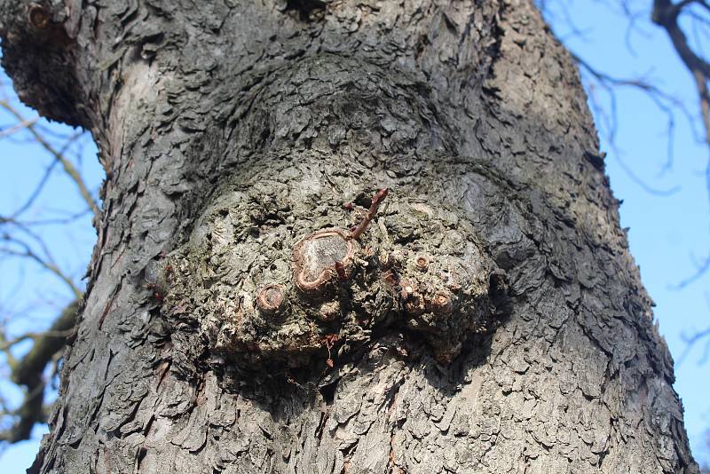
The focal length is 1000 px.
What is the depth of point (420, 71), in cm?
129.3
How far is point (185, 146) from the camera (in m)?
1.24
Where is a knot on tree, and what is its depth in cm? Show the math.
Pixel: (327, 277)
Opposite edges: (148, 277), (497, 274)
Size in pixels = √((497 − 148)² + (277 − 274)²) = 349 px
True size ≈ 37.0 cm
Depth = focal length × true size / size in pixels = 1000 × 37.0 / 349 = 106.0 cm
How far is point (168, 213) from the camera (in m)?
1.19
